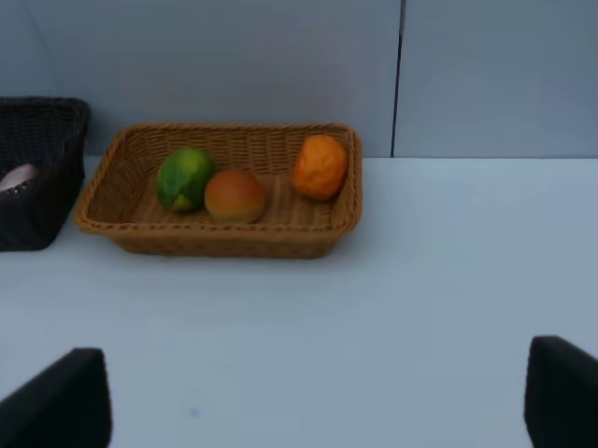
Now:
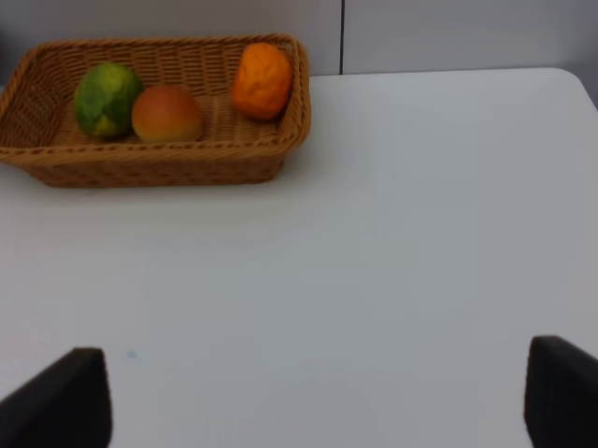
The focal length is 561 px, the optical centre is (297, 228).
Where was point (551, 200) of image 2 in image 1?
[587, 293]
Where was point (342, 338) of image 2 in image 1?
[382, 415]
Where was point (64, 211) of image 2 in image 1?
[140, 276]
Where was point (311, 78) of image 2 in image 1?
[364, 160]
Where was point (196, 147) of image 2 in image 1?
[259, 228]
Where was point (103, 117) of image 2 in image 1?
[180, 195]
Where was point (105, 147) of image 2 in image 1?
[181, 226]
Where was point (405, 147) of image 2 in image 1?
[449, 232]
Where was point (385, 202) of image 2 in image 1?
[428, 284]
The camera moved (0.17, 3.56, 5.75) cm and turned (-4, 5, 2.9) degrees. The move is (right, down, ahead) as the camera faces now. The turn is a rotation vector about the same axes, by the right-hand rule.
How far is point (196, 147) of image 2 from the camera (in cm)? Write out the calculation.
In image 1: (259, 228)
Lens distortion: small
Corrected for the turn = (259, 228) rotated by (4, -5, -2.9) degrees = (208, 192)
Disparity in y = 192 - 147 = 45 px
Pixels from centre = 192 - 228 = -36 px
Depth = (focal length * move down - pixels from centre * move ahead) / disparity = (561 * 3.56 - (-36) * 5.75) / 45 = (1997.16 - (-207)) / 45 = 2204.16 / 45 = 49.0 cm
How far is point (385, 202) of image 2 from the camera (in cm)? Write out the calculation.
In image 1: (428, 284)
Lens distortion: small
Corrected for the turn = (428, 284) rotated by (4, -5, -2.9) degrees = (378, 239)
Disparity in y = 239 - 202 = 37 px
Pixels from centre = 239 - 228 = 11 px
Depth = (focal length * move down - pixels from centre * move ahead) / disparity = (561 * 3.56 - 11 * 5.75) / 37 = (1997.16 - 63.25) / 37 = 1933.91 / 37 = 52.3 cm
